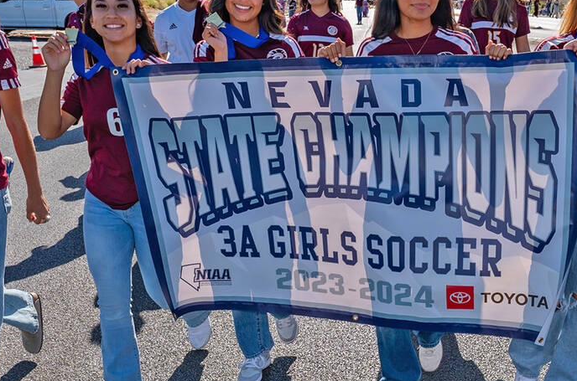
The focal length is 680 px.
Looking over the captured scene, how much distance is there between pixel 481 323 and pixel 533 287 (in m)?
0.29

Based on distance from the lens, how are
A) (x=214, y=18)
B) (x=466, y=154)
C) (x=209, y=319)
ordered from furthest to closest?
(x=209, y=319) > (x=214, y=18) > (x=466, y=154)

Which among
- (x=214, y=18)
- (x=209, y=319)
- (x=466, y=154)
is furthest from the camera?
(x=209, y=319)

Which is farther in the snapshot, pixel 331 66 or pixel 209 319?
pixel 209 319

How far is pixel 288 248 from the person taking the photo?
10.7ft

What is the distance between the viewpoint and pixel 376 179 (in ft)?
10.1

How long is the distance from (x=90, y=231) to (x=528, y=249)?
2001mm

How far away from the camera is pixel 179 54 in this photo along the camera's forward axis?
6.44 metres

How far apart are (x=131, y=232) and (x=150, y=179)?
0.95 feet

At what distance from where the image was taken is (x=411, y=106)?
2.96 metres

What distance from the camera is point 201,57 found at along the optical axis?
3612 millimetres

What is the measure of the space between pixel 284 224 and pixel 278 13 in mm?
1220

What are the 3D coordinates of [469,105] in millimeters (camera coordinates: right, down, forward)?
(768, -359, 2878)

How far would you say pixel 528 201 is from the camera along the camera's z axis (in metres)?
2.85

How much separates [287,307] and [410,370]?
2.20ft

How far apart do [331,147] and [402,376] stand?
1.15 meters

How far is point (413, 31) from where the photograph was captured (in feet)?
10.8

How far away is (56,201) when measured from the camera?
7.03m

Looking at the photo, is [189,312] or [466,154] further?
[189,312]

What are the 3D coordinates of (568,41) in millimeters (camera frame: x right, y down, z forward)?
(1168, -623, 2819)

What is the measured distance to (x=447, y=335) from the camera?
4103 millimetres

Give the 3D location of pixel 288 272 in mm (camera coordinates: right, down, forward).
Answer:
(0, 398, 3284)

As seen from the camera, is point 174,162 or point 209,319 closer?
point 174,162
